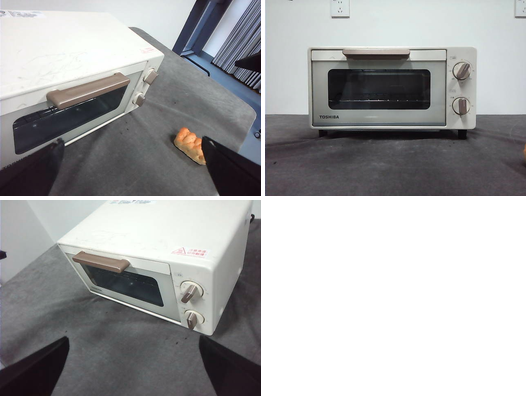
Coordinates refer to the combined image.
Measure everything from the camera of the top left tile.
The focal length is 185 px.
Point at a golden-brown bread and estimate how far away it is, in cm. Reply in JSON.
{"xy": [189, 145], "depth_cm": 47.5}
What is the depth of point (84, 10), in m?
0.735
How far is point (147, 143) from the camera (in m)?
0.481
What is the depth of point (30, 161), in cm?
8.9
